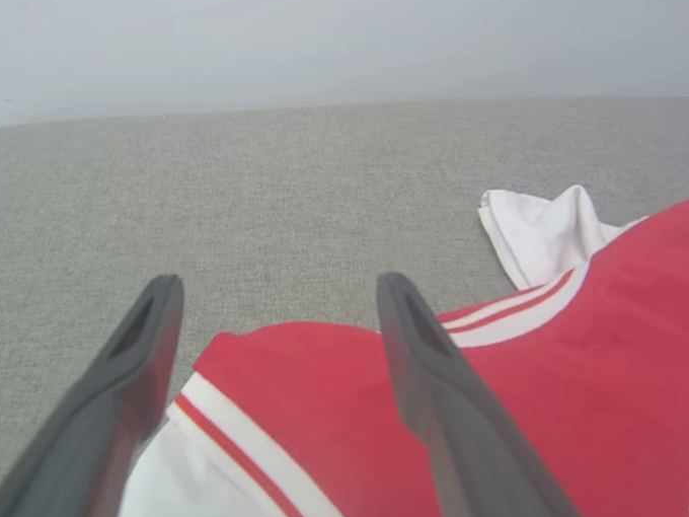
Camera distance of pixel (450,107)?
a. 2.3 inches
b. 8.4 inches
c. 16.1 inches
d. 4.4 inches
c. 16.1 inches
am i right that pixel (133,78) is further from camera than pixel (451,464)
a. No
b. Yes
b. Yes
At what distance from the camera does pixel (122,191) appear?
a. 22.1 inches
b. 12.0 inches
b. 12.0 inches
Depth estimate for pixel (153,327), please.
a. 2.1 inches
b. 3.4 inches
b. 3.4 inches
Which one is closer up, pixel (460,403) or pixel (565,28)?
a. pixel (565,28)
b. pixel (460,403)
b. pixel (460,403)
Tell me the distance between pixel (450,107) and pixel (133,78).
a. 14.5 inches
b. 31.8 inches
a. 14.5 inches
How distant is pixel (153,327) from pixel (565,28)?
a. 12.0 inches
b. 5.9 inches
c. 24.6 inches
c. 24.6 inches
